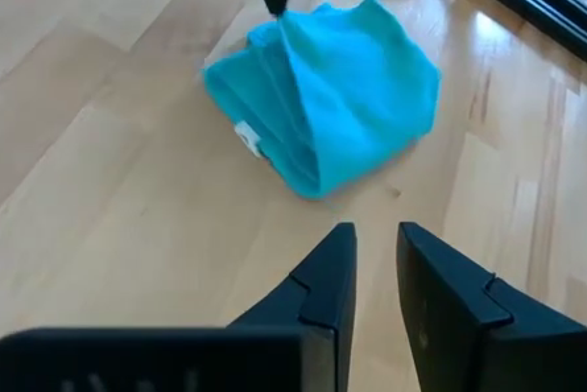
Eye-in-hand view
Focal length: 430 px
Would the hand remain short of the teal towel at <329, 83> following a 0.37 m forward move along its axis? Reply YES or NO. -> NO
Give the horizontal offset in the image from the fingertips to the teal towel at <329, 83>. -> left: 1.6 cm
